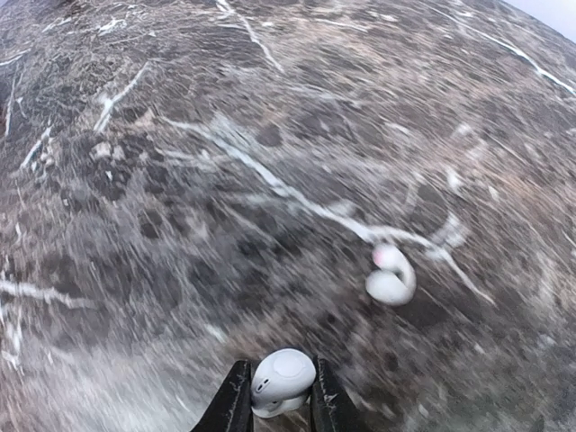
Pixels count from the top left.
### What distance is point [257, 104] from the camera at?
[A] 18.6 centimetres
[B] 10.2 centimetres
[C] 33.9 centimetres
[A]

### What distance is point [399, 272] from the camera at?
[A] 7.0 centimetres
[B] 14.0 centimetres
[B]

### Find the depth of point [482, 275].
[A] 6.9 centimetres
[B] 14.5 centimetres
[B]

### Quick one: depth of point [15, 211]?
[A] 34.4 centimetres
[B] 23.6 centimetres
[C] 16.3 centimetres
[C]

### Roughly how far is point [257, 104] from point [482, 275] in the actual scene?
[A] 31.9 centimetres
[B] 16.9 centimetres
[B]

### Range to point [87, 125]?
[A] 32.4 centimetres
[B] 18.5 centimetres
[B]

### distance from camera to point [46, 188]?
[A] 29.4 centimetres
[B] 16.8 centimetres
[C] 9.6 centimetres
[B]

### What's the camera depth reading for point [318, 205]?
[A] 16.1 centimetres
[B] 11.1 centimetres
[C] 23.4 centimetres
[A]

